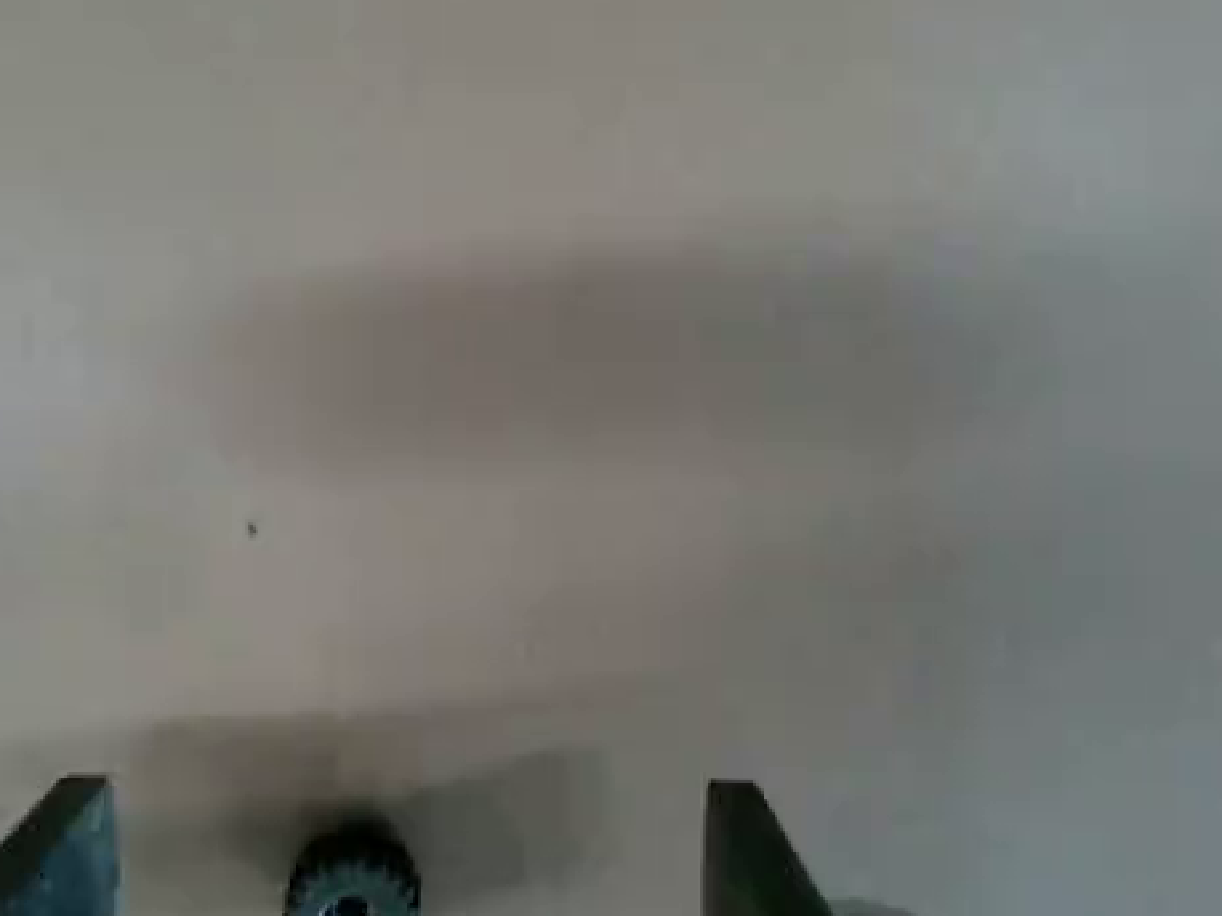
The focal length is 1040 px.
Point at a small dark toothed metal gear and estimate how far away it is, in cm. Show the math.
Location: (350, 912)
Edges: (286, 902), (419, 902)
Apparent size = 419 - 286 = 133 px
Actual size ≈ 2.1 cm
Depth = focal length * actual size / apparent size = 1040 * 2.1 / 133 = 16.4 cm
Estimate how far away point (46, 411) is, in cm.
16.3
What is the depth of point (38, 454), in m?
0.163
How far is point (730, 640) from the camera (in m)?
0.170
